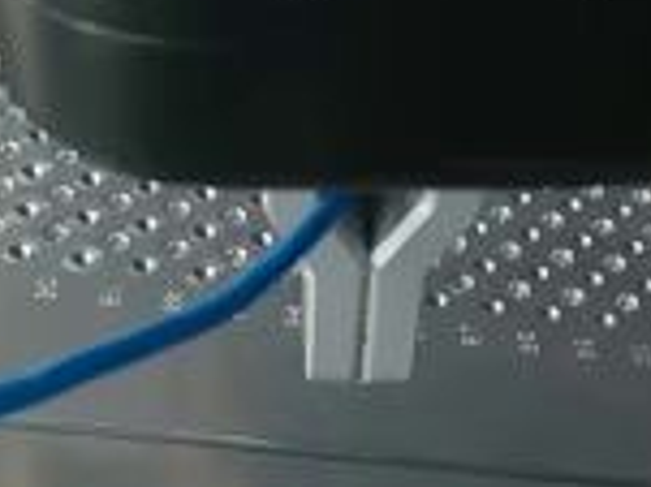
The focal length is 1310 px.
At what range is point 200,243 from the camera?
0.44 m

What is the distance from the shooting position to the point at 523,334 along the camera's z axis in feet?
1.45

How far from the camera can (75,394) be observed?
1.243 ft

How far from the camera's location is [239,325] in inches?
16.30

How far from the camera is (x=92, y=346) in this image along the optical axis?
39.4 cm

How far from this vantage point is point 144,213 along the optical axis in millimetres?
442

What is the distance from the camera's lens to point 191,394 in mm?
389

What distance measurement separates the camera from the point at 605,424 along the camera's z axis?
418 millimetres

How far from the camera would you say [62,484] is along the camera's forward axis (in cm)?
35.5
